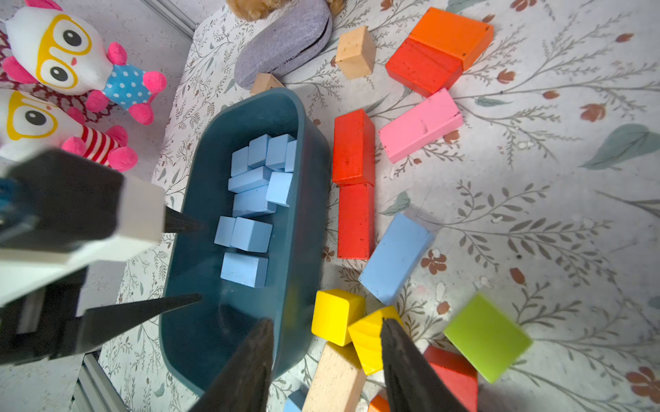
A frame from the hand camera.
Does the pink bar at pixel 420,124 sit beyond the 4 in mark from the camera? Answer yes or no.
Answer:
yes
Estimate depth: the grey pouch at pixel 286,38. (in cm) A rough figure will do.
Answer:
That's 27 cm.
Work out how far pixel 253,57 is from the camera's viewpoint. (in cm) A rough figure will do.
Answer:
Close to 31 cm.
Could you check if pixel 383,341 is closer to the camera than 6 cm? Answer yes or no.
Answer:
no
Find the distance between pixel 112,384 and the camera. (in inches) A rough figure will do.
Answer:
Its depth is about 15 in.
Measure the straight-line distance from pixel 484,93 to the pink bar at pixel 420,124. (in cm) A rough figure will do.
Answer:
Approximately 5 cm.
